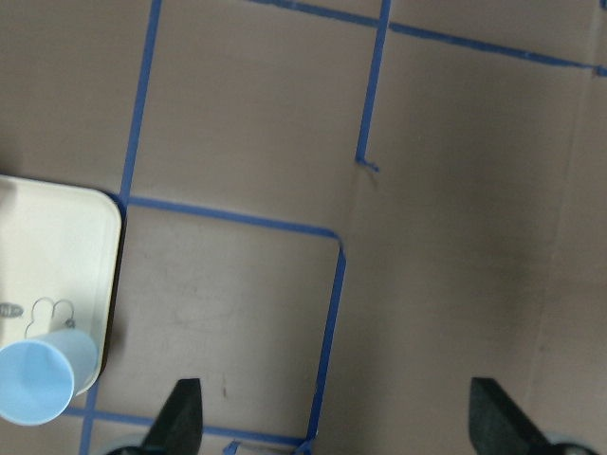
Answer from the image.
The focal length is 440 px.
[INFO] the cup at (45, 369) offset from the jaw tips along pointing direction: 11 inches
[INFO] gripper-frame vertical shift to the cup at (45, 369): 5 inches down
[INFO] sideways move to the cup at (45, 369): 11 inches to the left
